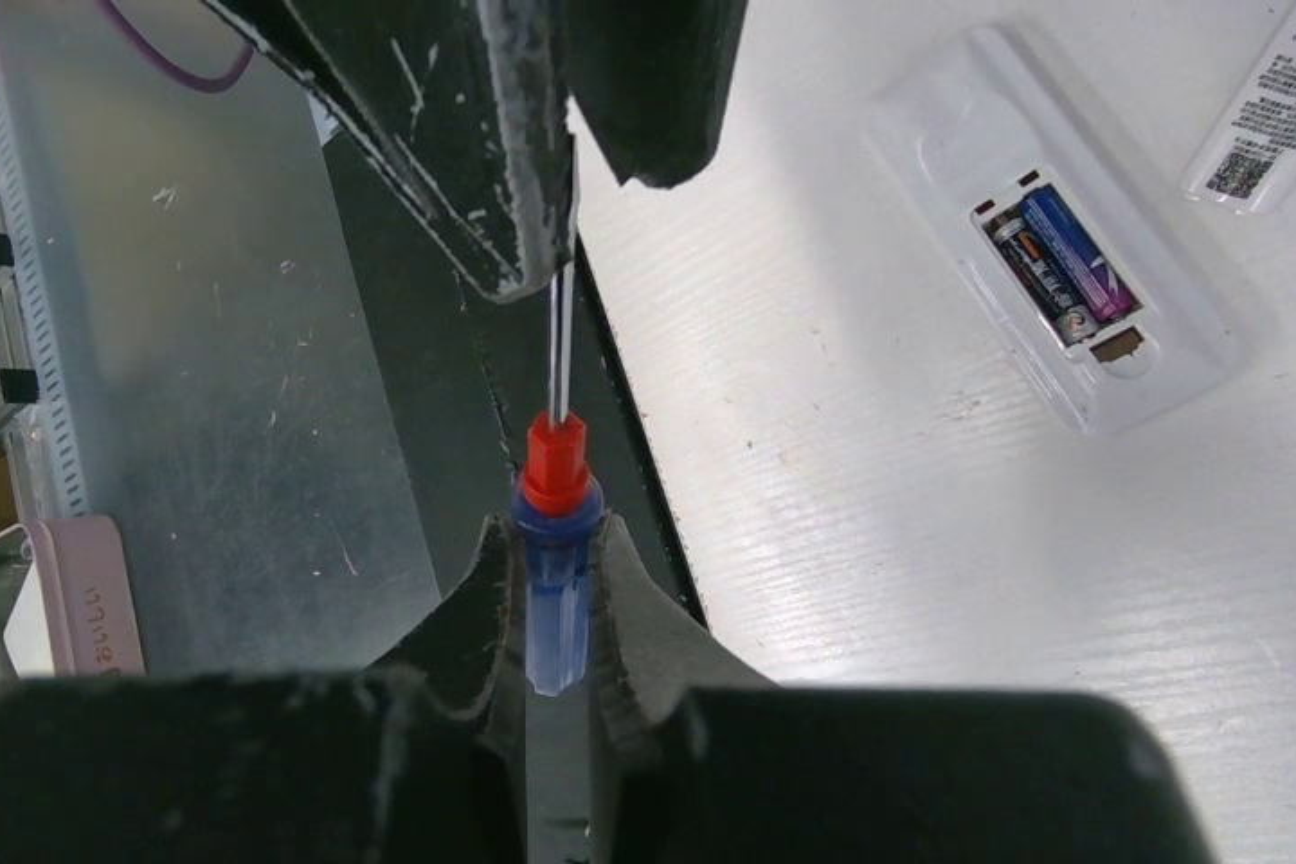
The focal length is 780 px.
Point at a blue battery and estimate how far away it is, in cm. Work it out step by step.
Position in the image: (1048, 215)
Opposite edges: (1032, 193), (1122, 316)
Size in the image = √((1122 - 1032)² + (316 - 193)²) = 152 px
Real size ≈ 4.4 cm
Depth = focal length × real size / size in the image = 780 × 4.4 / 152 = 22.6 cm
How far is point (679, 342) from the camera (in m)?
0.317
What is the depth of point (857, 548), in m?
0.280
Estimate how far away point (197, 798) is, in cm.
3.0
